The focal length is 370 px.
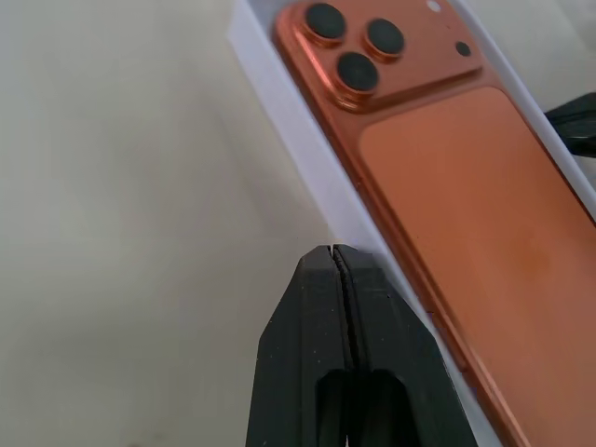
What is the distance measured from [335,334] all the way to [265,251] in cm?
5.3

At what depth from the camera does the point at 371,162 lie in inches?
3.86

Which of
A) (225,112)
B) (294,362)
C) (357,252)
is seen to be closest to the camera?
(294,362)

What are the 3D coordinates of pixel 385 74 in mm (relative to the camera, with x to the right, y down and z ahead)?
(26, -45, 110)

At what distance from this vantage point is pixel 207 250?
4.17 inches

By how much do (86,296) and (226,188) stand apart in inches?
1.92

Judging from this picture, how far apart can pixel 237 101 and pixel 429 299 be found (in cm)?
8.8

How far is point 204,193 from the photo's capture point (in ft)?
0.37

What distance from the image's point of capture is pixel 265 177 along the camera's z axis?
120mm

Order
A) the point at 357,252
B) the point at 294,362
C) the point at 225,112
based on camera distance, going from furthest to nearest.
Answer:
the point at 225,112
the point at 357,252
the point at 294,362

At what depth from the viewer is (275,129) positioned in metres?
0.13

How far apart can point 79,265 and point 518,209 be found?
0.12 m

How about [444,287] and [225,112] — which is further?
[225,112]

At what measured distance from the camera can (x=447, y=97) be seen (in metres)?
0.12

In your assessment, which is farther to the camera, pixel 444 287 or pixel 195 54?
pixel 195 54

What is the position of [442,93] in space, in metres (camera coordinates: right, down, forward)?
(0.046, -0.042, 0.116)

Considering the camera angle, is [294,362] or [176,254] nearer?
[294,362]

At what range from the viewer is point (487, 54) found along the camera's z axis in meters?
0.13

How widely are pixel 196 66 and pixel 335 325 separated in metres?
0.10

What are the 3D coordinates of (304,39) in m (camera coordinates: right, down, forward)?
(0.002, -0.054, 0.105)

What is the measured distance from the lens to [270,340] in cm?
6.3

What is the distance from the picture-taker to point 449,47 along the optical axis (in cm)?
12.2

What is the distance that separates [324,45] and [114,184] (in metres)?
0.07
